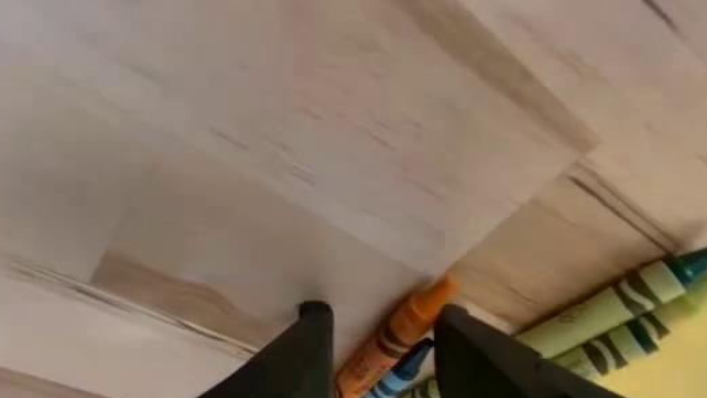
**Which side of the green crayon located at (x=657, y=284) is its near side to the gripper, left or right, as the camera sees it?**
left

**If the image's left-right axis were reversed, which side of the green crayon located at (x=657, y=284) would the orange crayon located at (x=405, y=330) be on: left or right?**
right

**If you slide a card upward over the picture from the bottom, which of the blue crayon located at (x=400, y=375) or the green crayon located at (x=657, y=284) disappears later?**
the green crayon

